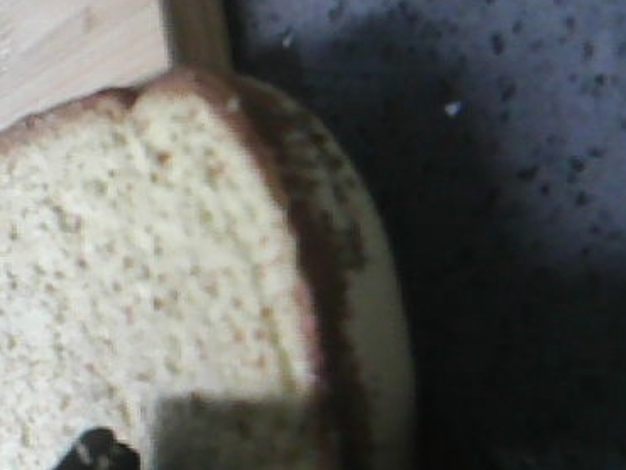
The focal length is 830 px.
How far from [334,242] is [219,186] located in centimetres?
1.8

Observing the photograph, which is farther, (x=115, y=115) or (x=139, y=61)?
(x=139, y=61)

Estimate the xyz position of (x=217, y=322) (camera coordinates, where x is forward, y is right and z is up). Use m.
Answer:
(0.109, -0.013, -0.012)

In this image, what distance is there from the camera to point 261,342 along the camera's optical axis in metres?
0.10

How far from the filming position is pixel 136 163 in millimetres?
123

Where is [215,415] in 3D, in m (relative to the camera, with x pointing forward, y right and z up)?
(0.108, -0.013, -0.024)

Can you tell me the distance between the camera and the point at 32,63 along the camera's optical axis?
0.18 metres

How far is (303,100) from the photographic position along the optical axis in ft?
0.49

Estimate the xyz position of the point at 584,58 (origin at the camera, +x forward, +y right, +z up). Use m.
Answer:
(0.119, 0.037, 0.024)

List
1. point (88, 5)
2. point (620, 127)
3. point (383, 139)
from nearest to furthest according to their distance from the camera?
point (620, 127)
point (383, 139)
point (88, 5)

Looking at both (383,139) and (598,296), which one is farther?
(383,139)

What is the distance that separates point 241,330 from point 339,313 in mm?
14

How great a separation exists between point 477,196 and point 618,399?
0.03 metres

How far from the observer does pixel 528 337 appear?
0.404ft

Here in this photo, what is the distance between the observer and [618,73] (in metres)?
0.12

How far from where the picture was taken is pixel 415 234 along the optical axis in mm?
135

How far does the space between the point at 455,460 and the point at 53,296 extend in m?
0.08

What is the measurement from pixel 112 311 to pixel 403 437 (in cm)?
5.3

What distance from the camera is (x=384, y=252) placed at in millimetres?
106

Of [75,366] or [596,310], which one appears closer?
[596,310]

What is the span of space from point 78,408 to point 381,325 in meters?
0.06

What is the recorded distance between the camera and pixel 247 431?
0.339 feet

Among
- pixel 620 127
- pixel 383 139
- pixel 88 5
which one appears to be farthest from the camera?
pixel 88 5
